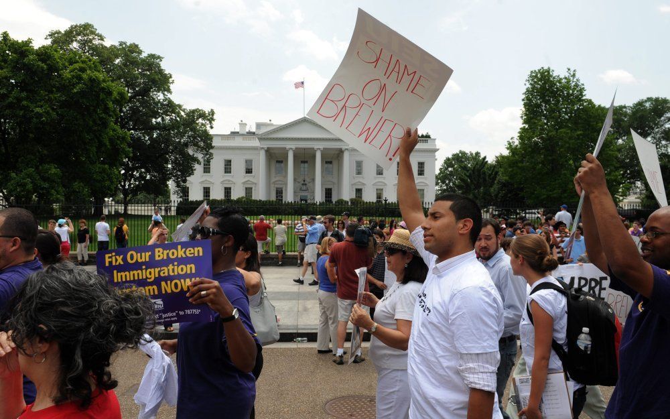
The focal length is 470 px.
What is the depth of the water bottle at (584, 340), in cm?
294.3
